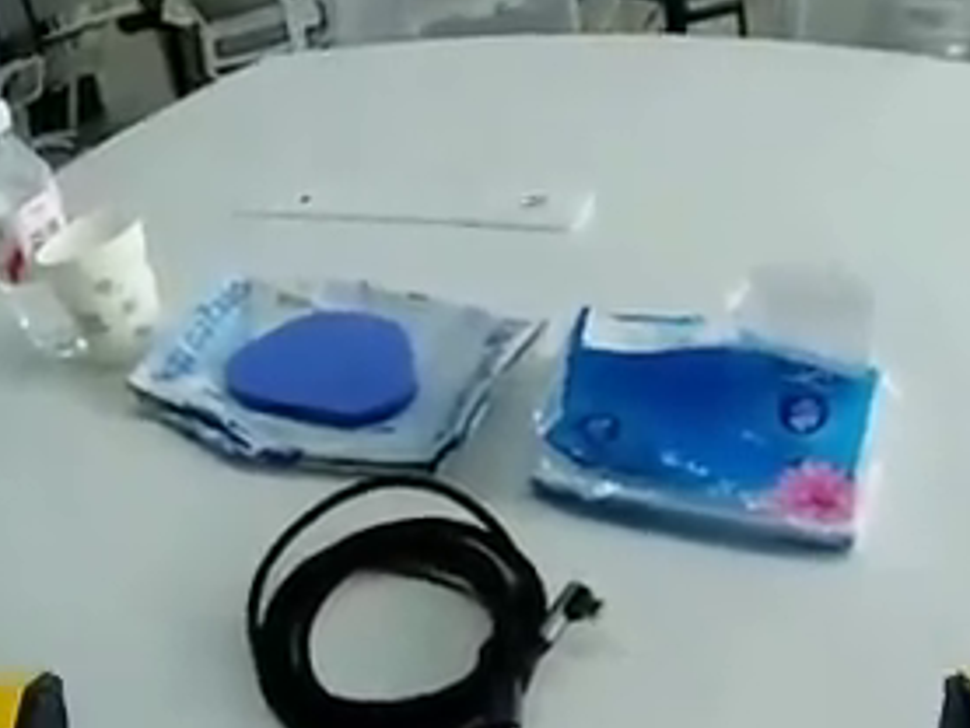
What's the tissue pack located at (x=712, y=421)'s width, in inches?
about 3.2 in
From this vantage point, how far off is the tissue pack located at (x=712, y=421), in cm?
about 29.3 cm
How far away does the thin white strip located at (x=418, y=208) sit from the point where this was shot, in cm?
about 56.3 cm
